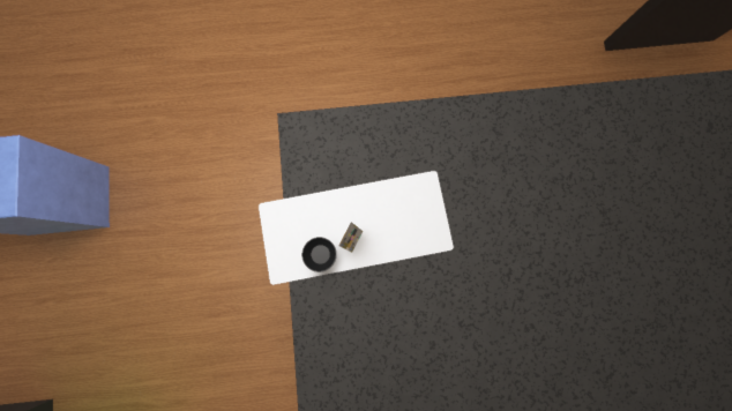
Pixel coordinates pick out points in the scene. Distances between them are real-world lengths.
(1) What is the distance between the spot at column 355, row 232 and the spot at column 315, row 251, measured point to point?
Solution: 13.4 cm
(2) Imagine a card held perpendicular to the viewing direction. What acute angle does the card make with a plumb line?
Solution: 82 degrees
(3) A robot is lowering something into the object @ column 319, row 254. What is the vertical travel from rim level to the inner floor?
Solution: 3.0 cm
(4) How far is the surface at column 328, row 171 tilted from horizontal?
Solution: 0 degrees
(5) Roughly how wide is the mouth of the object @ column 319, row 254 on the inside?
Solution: 8.9 cm
